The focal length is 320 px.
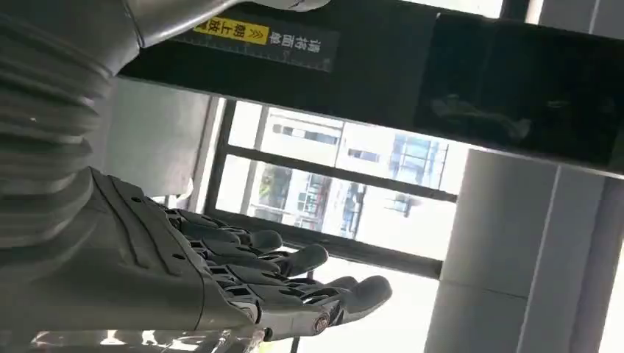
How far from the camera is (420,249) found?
85.10 inches

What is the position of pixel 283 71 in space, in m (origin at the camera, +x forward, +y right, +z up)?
(0.364, -0.033, 0.123)

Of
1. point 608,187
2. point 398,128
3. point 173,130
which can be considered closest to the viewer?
point 398,128

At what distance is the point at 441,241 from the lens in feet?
7.030

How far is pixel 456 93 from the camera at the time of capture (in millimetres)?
346

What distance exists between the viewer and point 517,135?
0.341m

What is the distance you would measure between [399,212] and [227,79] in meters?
1.978

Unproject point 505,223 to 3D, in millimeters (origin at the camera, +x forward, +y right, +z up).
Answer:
(1829, 1117, -255)

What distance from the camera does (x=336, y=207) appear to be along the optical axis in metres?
2.246

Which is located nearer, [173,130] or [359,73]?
[359,73]

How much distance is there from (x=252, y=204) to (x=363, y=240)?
0.834m

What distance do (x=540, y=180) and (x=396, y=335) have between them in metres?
1.308

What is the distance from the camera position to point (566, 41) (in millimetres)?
332

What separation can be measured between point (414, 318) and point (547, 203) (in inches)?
42.29

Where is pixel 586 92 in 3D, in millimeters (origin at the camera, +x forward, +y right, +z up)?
(331, 288, 91)

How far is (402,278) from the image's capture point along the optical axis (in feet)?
6.955

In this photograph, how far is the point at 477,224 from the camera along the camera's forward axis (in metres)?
1.853

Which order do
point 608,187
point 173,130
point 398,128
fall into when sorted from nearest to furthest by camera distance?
1. point 398,128
2. point 173,130
3. point 608,187

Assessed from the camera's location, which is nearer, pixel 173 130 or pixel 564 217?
pixel 173 130

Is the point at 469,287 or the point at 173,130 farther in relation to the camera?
the point at 469,287

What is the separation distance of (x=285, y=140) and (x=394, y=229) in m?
0.982

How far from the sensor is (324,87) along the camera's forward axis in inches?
14.21

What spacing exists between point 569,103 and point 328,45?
265mm
